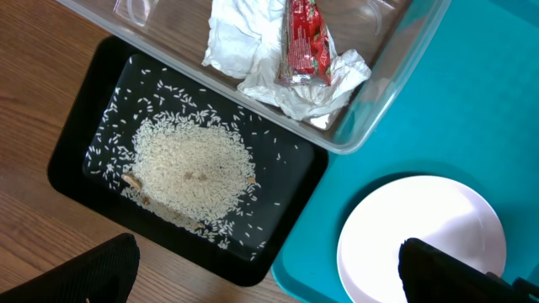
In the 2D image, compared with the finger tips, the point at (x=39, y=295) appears lower.
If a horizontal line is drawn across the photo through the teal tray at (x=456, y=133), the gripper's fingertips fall below it.
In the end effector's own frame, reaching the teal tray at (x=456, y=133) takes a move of 213 millimeters right, 45 millimeters down and 219 millimeters forward.
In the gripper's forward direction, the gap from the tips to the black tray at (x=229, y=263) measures 167 millimeters.
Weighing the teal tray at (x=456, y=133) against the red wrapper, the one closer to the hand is the red wrapper.
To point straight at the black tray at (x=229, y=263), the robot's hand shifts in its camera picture down.
